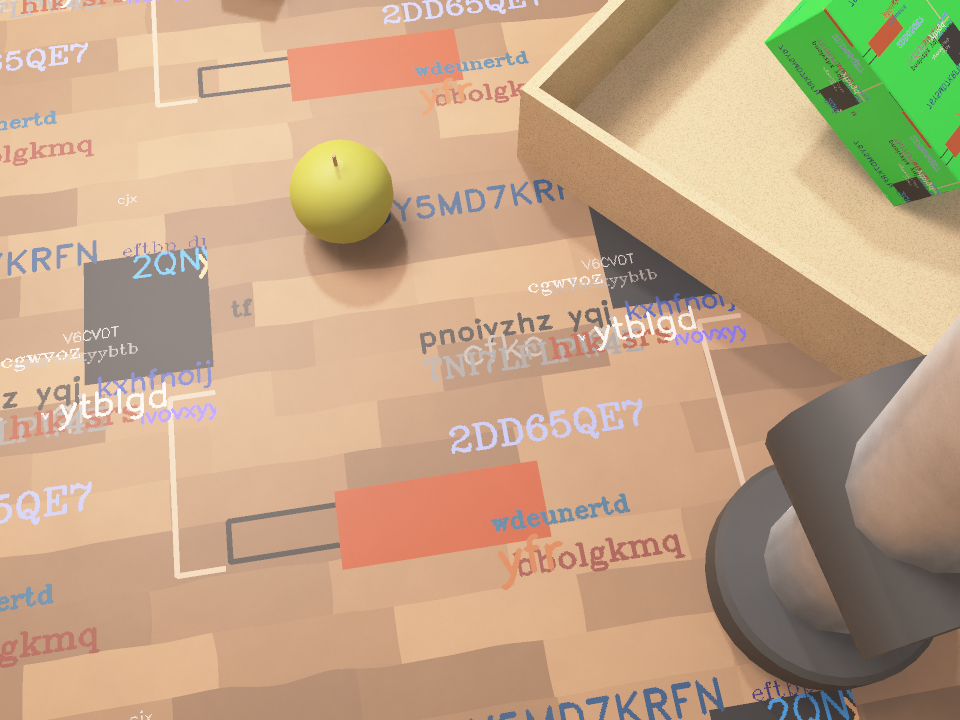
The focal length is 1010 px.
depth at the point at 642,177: 25.2 inches
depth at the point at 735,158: 28.4 inches
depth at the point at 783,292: 24.8 inches
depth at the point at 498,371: 25.9 inches
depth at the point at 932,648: 23.2 inches
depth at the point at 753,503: 23.1 inches
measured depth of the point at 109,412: 25.5 inches
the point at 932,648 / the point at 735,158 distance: 13.7 inches
